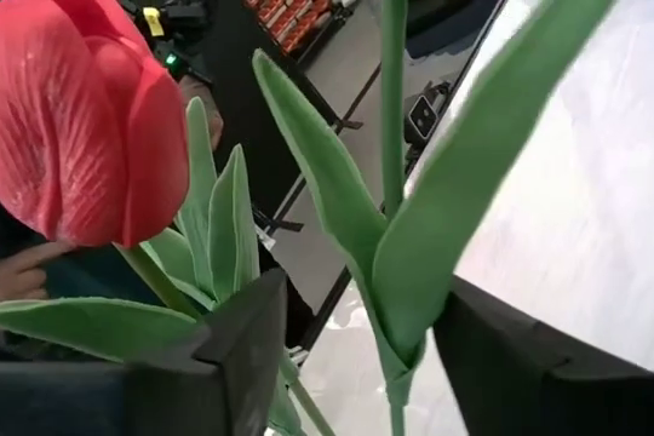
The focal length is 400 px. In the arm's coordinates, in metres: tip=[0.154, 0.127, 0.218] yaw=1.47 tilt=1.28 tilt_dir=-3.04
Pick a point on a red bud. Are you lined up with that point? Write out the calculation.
Red bud: pixel (74, 121)
Going straight down, the gripper lands at: (360, 288)
Gap right in the image: about -0.007 m
Gap up in the image: about -0.016 m (measured parallel to the ground, though from here the point appears above the landing spot)
Image right, in the arm's axes = (cos(yaw), sin(yaw)) = (cos(1.47), sin(1.47)) = (0.101, 0.995)
Image up, in the arm's axes = (-sin(yaw), cos(yaw)) = (-0.995, 0.101)
Move = gap right * image right + gap up * image up = -0.007 * (0.101, 0.995) + (-0.016) * (-0.995, 0.101) = (0.015, -0.009) m
New position = tip + move = (0.154, 0.127) + (0.015, -0.009) = (0.169, 0.118) m
Distance to move = sqrt(0.015^2 + (-0.009)^2) = 0.017 m
Lined up (within 0.02 m)? 0.017 < 0.02, so yes
